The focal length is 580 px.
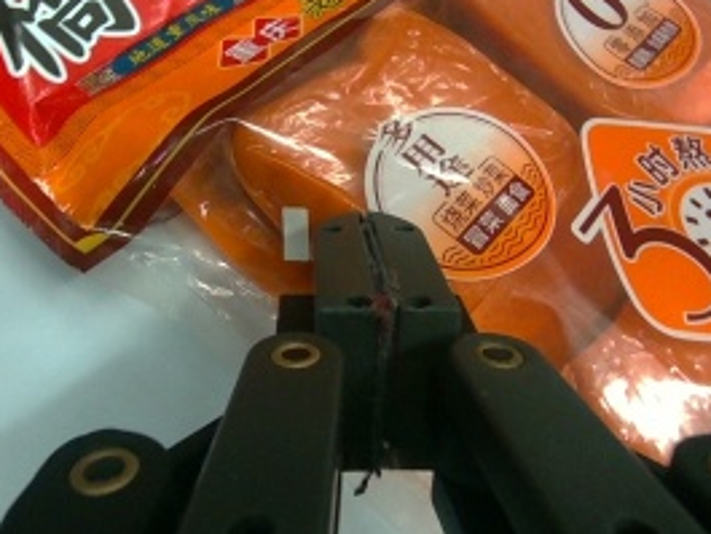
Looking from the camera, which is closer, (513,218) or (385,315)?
(385,315)

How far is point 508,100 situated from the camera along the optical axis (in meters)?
0.113

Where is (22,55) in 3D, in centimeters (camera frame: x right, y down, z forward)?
(-6.7, -4.3, 11.0)

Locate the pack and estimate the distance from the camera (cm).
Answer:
(599, 191), 10.6 cm

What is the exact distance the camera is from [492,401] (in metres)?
0.066

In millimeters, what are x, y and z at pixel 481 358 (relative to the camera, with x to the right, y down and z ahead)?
(15, 11, 73)

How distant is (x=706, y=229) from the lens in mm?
108

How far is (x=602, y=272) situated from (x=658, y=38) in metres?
0.068

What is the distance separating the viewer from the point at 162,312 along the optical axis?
0.102 m

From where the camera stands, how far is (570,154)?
0.109 m

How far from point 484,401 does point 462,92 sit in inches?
2.64

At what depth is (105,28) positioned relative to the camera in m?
0.117

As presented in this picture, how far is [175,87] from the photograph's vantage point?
98 millimetres

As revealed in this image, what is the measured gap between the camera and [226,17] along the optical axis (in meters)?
0.110

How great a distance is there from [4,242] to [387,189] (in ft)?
0.262

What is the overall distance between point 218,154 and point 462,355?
56 mm
